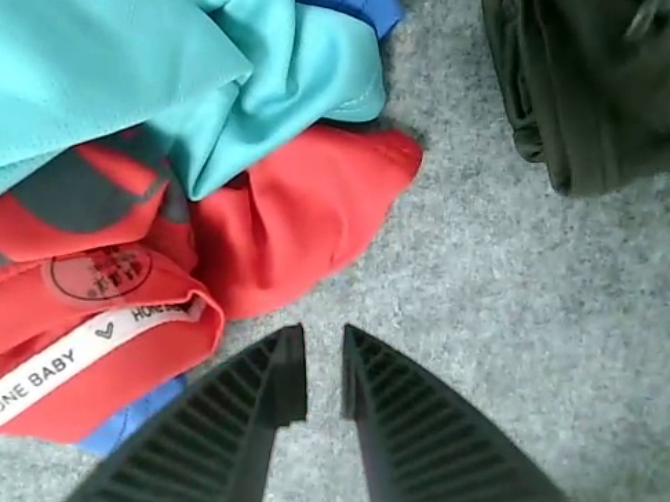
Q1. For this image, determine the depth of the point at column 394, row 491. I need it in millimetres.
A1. 87 mm.

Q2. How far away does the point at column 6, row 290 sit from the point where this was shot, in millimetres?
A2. 157 mm.

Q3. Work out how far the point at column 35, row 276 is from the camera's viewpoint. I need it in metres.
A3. 0.160 m.

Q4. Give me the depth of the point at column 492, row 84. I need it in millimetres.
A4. 219 mm.

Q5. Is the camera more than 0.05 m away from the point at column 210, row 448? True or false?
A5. True.

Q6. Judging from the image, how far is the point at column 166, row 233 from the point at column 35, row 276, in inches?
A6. 1.7 in.

